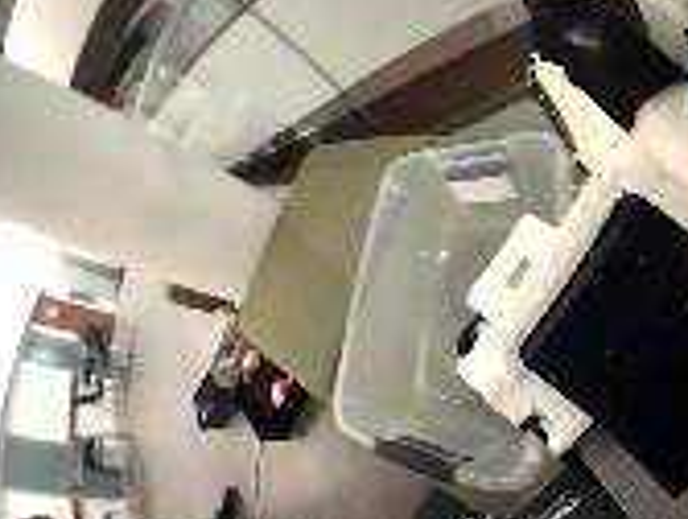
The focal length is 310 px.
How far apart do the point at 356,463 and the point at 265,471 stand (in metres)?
0.701

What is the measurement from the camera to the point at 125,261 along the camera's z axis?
1104mm

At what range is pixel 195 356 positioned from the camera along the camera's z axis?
2.711m

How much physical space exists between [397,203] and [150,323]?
4.965 m

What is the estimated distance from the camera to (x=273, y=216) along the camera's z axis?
4.949ft

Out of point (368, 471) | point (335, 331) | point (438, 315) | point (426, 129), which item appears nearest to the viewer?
point (438, 315)

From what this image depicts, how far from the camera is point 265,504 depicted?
4.622 ft

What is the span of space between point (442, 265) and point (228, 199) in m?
1.035

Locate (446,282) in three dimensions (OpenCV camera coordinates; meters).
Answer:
(0.203, 0.042, 0.595)

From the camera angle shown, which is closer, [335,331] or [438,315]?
[438,315]

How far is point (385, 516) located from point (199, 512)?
1.899 metres

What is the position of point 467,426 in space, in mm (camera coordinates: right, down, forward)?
(196, 271, 433)

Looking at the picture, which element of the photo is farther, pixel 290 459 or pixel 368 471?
pixel 290 459

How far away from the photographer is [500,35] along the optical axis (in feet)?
11.358

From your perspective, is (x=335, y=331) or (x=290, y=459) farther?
(x=290, y=459)

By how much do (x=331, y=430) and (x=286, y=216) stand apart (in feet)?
3.096

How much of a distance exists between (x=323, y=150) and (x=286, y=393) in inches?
41.26

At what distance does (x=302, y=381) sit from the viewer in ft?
2.663

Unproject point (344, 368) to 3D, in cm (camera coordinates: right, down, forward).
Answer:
(-0.3, 16.9, 46.8)

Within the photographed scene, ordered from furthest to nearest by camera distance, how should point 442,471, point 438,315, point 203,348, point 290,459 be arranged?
point 203,348
point 290,459
point 438,315
point 442,471

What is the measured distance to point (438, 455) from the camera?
1.104 ft

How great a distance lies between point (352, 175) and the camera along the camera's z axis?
0.989 m

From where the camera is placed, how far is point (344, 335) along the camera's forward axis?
2.506 feet
